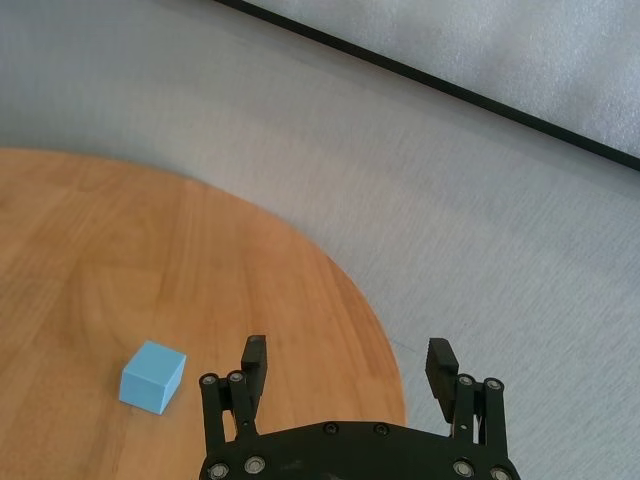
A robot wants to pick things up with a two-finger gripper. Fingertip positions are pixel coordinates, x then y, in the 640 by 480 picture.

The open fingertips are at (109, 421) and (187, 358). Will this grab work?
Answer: Yes

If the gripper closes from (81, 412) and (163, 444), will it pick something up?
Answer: No

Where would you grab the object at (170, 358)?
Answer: [[116, 371], [189, 399]]

